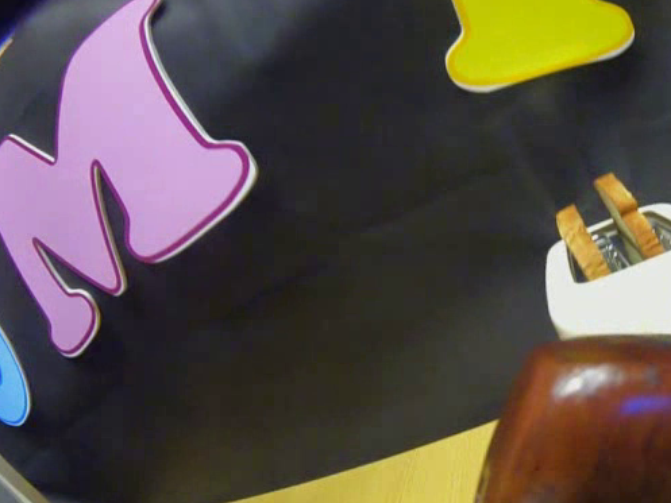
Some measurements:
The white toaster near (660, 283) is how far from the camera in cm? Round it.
Approx. 16 cm
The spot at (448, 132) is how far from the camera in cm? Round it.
Approx. 32 cm
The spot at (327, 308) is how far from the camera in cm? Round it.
Approx. 39 cm
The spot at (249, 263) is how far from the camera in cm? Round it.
Approx. 38 cm
